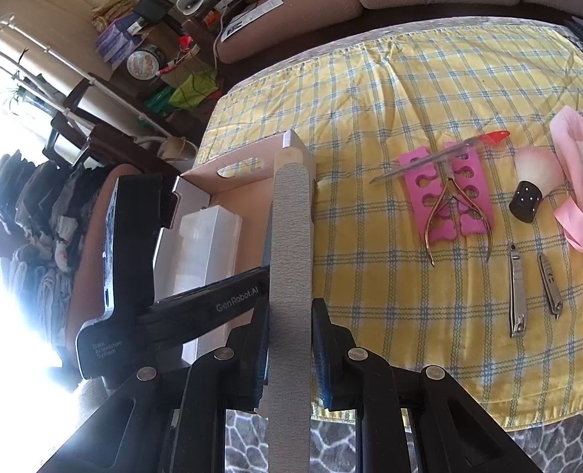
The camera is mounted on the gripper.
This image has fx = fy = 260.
Is the surface at (153, 55) or is the surface at (212, 118) the farther one from the camera?
Answer: The surface at (153, 55)
Distance from camera to the surface at (302, 279): does it exceed 20 cm? Return a boolean.
Answer: False
From the camera, how far is the surface at (270, 53)? Roughly is fine.
Answer: 83 cm
The surface at (376, 167) — depth? Roughly is fine.
Answer: 24 cm
Is the surface at (383, 118) nearer the camera than the surface at (400, 202) is? Return a boolean.
Answer: False
